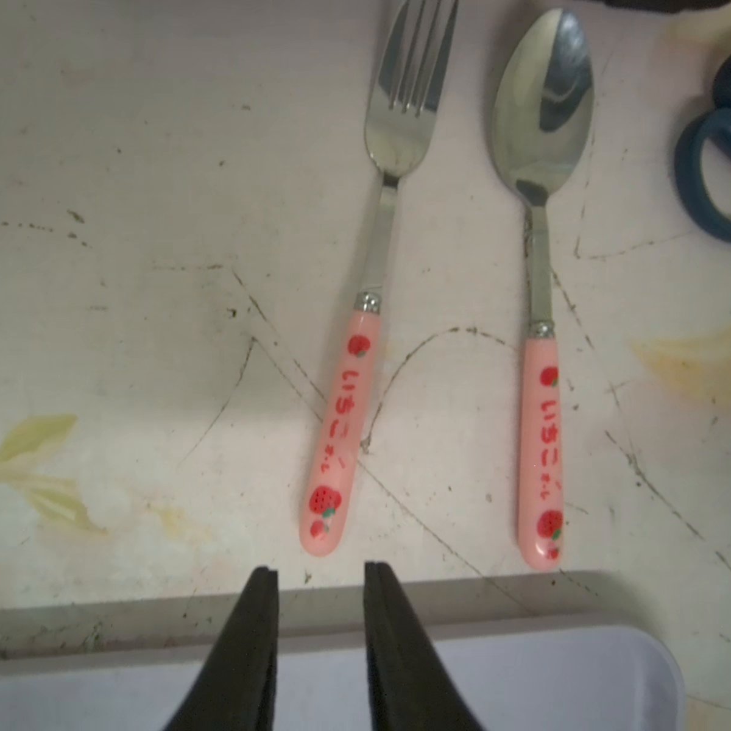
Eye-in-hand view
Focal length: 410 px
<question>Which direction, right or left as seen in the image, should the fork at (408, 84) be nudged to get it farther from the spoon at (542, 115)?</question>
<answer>Left.</answer>
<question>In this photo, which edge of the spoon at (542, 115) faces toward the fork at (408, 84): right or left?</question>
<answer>Left.</answer>
